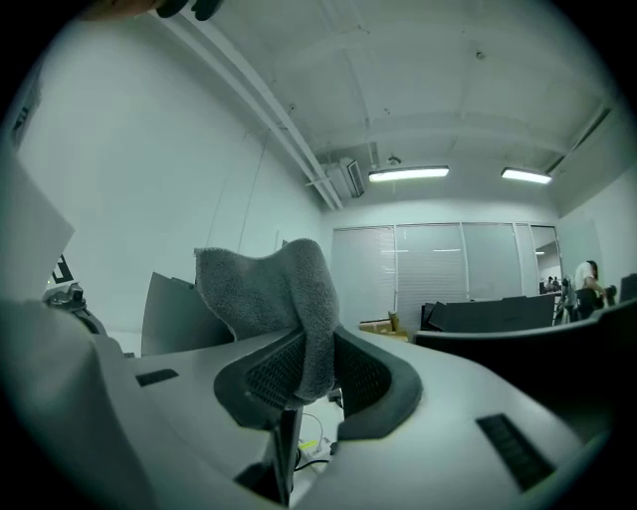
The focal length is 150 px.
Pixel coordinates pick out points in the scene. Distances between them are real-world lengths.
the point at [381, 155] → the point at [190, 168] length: 2.97 metres
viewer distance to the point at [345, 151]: 2.47 metres
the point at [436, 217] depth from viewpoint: 2.26 metres
